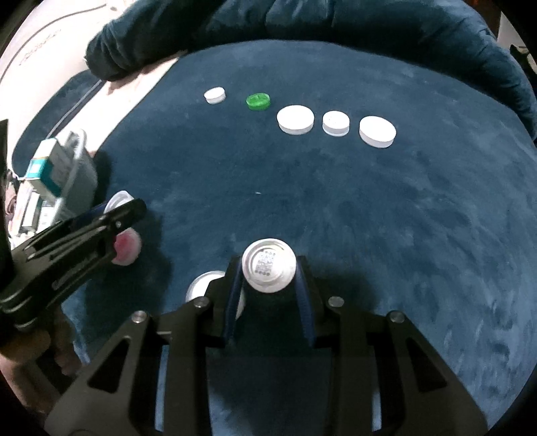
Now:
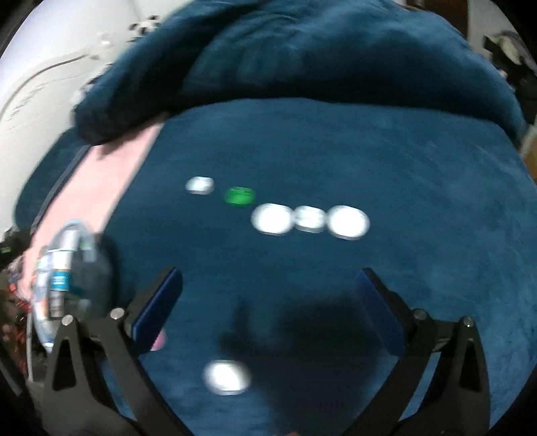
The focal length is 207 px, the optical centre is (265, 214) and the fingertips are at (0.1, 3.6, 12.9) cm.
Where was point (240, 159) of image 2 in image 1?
[263, 77]
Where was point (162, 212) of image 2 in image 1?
[171, 119]
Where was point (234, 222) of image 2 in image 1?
[253, 121]
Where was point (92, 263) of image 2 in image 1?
[79, 158]
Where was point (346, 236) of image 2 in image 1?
[374, 140]
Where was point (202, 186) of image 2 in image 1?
[220, 95]
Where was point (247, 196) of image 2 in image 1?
[269, 100]
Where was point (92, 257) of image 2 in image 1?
[81, 153]
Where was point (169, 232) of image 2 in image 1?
[176, 134]
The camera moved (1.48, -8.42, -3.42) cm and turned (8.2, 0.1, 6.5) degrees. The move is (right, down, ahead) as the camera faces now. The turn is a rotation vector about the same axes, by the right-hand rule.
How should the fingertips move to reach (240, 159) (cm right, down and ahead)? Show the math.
In image 1: (263, 77)
Lens distortion: too large to triangulate
Depth by eye ≈ 34.3 cm
Right of the camera ≈ -4.1 cm
Down from the camera ≈ -9.5 cm
From the fingertips = (right, down, depth) - fingertips = (-4.1, -9.5, 34.3) - (0.1, 3.6, 12.9) = (-4.2, -13.1, 21.4) cm
Is that point where the fingertips would close? no
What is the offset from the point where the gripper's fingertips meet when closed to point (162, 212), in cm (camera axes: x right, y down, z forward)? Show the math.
In image 1: (171, 119)
Lens distortion: too large to triangulate
Depth by eye ≈ 31.9 cm
Right of the camera ≈ -17.3 cm
Down from the camera ≈ -0.4 cm
From the fingertips = (right, down, depth) - fingertips = (-17.3, -0.4, 31.9) - (0.1, 3.6, 12.9) = (-17.4, -4.0, 19.0) cm
Is that point where the fingertips would close? no
